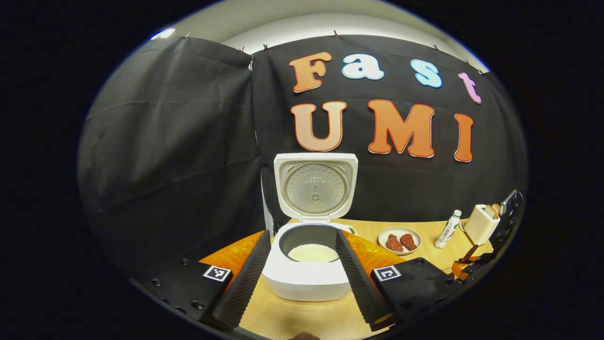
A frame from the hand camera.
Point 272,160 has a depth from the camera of 1049 mm.
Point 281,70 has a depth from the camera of 838 mm.
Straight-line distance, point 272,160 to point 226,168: 350 mm.
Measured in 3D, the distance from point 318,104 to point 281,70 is 461 mm.
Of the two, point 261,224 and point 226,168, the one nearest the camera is point 226,168.
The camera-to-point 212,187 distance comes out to 701 mm.
